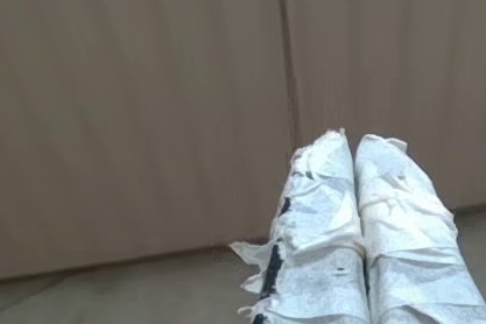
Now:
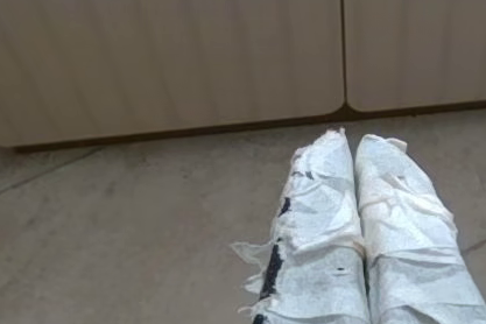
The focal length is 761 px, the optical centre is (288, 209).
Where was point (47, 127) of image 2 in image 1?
[13, 263]
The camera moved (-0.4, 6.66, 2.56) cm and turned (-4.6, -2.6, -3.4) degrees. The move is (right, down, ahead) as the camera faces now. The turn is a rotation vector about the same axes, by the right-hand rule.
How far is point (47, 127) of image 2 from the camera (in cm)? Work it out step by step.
In image 1: (13, 263)
Lens distortion: small
Without the rotation = (13, 263) rotated by (4.6, 2.6, 3.4) degrees = (51, 186)
Shift in y = 186 − 127 = 59 px
Pixels from centre = 186 − 209 = -23 px
Depth = (focal length × move down − pixels from centre × move ahead) / shift = (761 × 6.66 − (-23) × 2.56) / 59 = (5068.26 − (-58.88)) / 59 = 5127.14 / 59 = 86.9 cm
